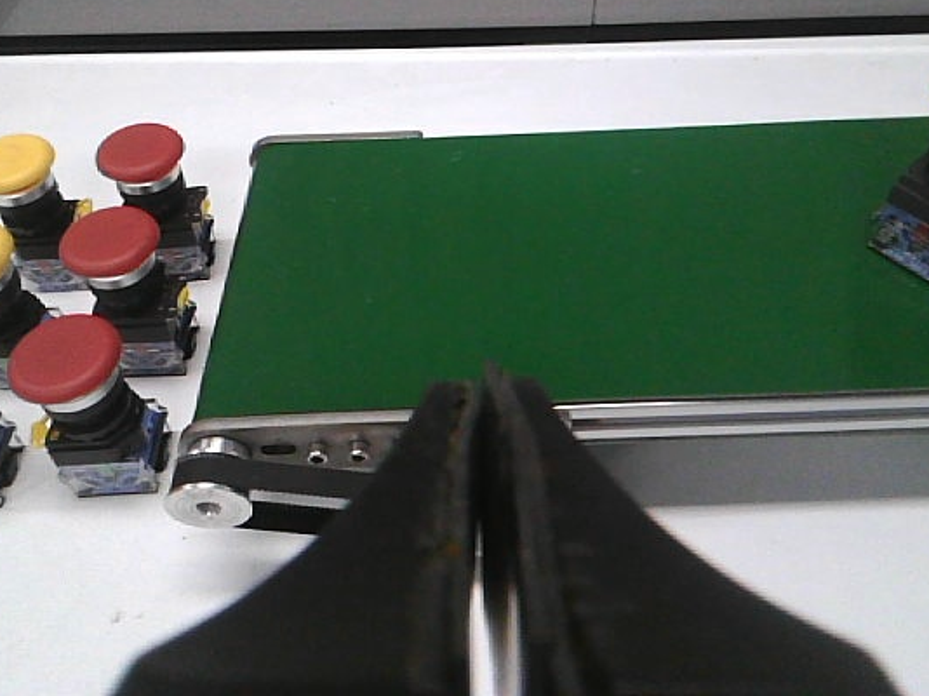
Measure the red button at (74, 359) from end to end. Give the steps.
Actual size ≈ 3.7 cm
Edges: (9, 359), (119, 359)
Size in pixels = 119 - 9 = 110 px
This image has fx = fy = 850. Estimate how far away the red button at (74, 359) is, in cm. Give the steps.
Depth = focal length × actual size / size in pixels = 850 × 3.7 / 110 = 28.6 cm
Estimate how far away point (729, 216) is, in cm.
35.5
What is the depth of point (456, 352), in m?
0.308
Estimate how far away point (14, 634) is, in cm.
30.8
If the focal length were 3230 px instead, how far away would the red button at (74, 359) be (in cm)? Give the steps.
Depth = focal length × actual size / size in pixels = 3230 × 3.7 / 110 = 108.6 cm
